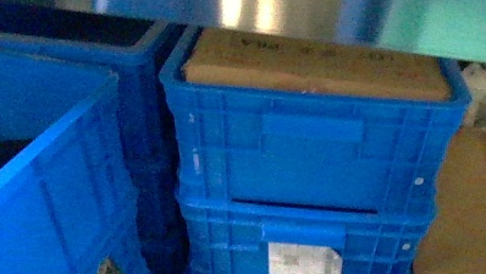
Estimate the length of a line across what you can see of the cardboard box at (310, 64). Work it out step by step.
Actual span ≈ 27.6 cm
Opposite edges: (192, 55), (442, 76)
Apparent span = √((442 − 192)² + (76 − 55)²) = 251 px
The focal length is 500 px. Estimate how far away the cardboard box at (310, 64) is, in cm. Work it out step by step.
Depth = focal length × actual span / apparent span = 500 × 27.6 / 251 = 55.0 cm
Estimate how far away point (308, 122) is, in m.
0.507
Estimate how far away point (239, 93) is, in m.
0.496
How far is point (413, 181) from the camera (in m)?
0.564
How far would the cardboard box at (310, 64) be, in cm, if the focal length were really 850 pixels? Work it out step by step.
Depth = focal length × actual span / apparent span = 850 × 27.6 / 251 = 93.5 cm
